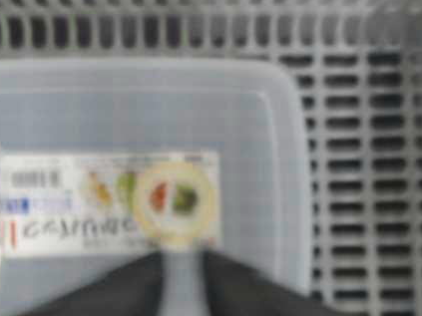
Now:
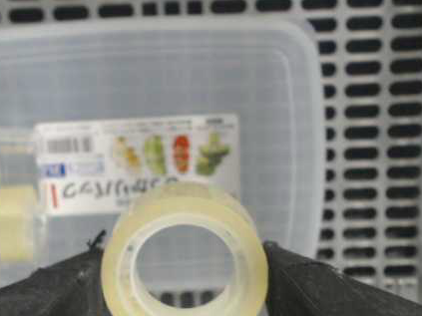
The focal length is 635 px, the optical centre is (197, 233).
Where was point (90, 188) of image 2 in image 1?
[54, 228]
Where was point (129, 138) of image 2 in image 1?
[101, 173]
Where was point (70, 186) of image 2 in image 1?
[32, 225]
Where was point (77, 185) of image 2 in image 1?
[40, 224]
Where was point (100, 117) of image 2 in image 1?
[71, 150]
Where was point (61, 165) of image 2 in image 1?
[24, 200]
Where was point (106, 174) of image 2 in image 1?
[73, 212]
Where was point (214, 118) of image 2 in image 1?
[193, 155]
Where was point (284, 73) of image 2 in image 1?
[266, 112]
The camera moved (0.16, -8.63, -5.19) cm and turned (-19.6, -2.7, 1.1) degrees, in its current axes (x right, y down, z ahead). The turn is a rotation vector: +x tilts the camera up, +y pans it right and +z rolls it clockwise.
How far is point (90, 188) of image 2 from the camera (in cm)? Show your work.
Same point in image 1: (54, 228)
Lens distortion: small
Without the rotation = (54, 228) rotated by (19.6, 2.7, -1.1) degrees = (75, 5)
Shift in y = 5 - 188 = -183 px
Pixels from centre = 5 - 233 = -228 px
Depth = (focal length * move down - pixels from centre * move ahead) / shift = (635 * (-8.63) - (-228) * (-5.19)) / (-183) = (-5480.05 - 1183.32) / (-183) = -6663.37 / (-183) = 36.4 cm
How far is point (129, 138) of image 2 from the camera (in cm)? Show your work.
Same point in image 1: (101, 173)
Lens distortion: small
Without the rotation = (101, 173) rotated by (19.6, 2.7, -1.1) degrees = (120, -60)
Shift in y = -60 - 138 = -198 px
Pixels from centre = -60 - 233 = -293 px
Depth = (focal length * move down - pixels from centre * move ahead) / shift = (635 * (-8.63) - (-293) * (-5.19)) / (-198) = (-5480.05 - 1520.67) / (-198) = -7000.72 / (-198) = 35.4 cm
